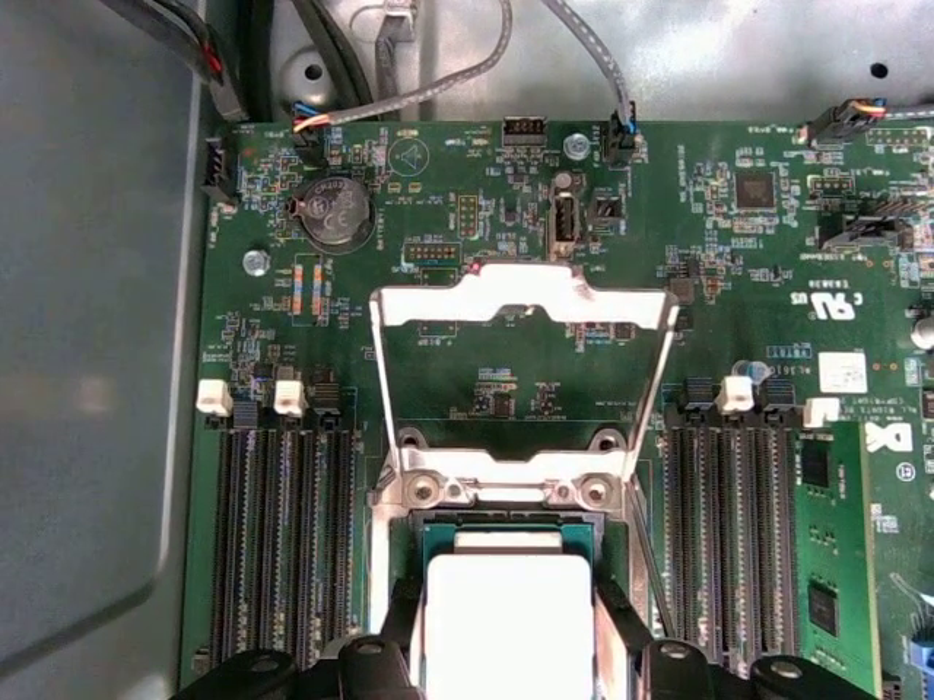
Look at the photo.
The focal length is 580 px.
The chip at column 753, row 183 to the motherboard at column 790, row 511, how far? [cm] 9.4 centimeters.
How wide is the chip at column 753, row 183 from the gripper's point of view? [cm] 1.1 centimeters.
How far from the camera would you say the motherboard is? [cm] 15.3 centimeters.
